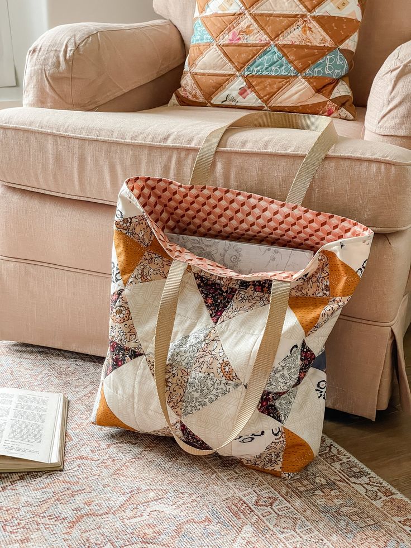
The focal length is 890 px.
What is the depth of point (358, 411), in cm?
162.7
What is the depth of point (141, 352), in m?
1.50
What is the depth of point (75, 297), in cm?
178.6
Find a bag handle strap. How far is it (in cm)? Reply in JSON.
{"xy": [259, 360], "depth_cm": 141.4}
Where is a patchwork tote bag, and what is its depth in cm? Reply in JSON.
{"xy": [226, 310], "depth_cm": 147.4}
